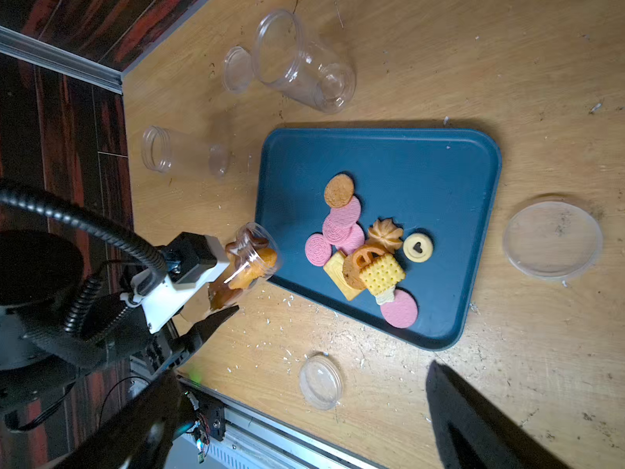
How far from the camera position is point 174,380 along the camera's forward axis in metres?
0.094

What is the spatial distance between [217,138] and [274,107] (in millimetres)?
140

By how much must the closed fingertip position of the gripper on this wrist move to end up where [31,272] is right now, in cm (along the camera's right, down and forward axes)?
(-15.8, -3.0, 4.8)

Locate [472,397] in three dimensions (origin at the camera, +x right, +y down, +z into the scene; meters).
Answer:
(0.048, 0.046, 0.082)

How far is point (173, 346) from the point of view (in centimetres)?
23.5

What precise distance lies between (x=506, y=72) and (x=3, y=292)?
1.330 ft

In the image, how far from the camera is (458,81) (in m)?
0.274

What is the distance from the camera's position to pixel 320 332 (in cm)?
38.4

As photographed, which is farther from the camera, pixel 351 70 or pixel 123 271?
pixel 351 70

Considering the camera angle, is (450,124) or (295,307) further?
(295,307)

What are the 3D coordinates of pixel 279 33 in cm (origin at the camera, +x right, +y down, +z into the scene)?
(-3.4, -18.6, 25.7)

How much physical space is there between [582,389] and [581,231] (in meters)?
0.129

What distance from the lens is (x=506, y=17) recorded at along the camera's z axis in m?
0.251

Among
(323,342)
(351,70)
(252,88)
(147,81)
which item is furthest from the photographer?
(147,81)

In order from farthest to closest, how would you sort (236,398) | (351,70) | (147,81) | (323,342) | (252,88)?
(147,81) > (236,398) > (252,88) > (323,342) > (351,70)

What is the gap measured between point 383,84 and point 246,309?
0.384m

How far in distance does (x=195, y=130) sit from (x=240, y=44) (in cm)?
17.2

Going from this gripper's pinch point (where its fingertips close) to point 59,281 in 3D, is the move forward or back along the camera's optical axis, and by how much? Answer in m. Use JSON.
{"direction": "forward", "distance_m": 0.055}

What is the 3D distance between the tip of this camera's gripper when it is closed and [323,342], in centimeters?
30.4

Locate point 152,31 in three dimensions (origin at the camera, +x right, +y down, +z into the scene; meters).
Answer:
(-0.363, -0.426, 0.570)

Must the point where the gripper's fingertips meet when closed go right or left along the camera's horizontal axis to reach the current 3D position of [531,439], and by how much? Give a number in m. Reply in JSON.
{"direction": "right", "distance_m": 0.058}

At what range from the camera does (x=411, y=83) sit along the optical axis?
0.297m

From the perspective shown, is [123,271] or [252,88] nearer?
[123,271]

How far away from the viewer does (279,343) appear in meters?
0.428

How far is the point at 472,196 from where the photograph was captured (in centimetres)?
27.1

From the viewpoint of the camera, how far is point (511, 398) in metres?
0.267

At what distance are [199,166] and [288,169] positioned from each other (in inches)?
6.07
